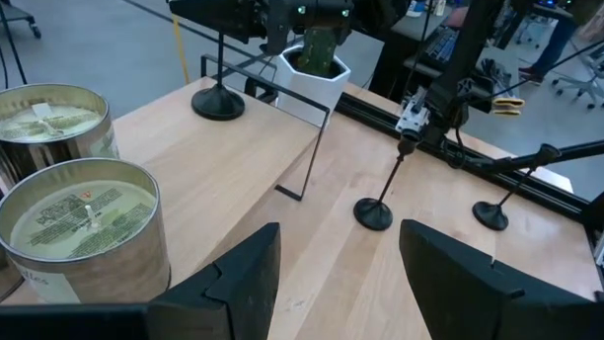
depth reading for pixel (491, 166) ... 0.689m.
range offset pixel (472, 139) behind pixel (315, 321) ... 0.441m.
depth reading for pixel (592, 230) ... 0.648m.
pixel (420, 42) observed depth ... 0.953m.
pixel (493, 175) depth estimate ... 0.697m.
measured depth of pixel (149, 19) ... 3.005m.
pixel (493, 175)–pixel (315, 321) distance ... 0.543m.
